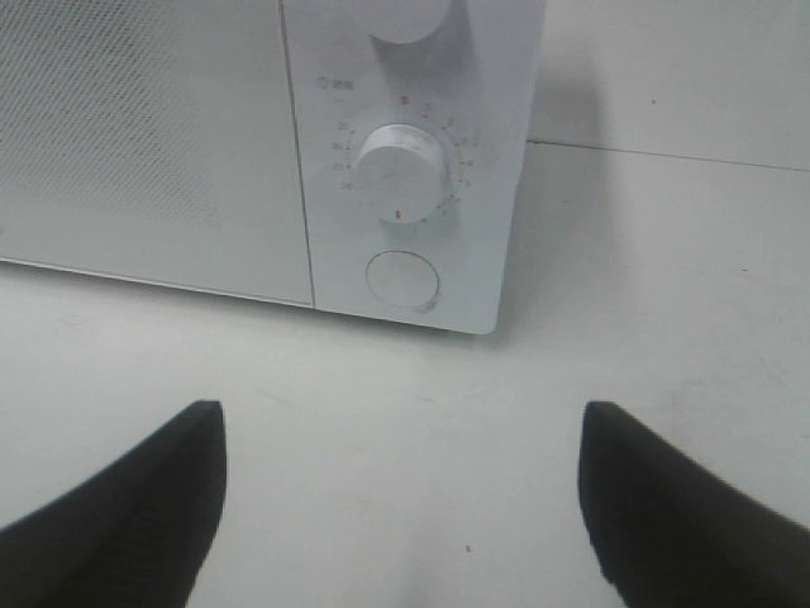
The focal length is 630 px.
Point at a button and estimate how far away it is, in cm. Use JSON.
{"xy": [401, 278], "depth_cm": 30.2}
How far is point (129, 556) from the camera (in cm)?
7.9
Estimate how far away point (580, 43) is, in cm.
69.7
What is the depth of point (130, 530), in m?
0.08
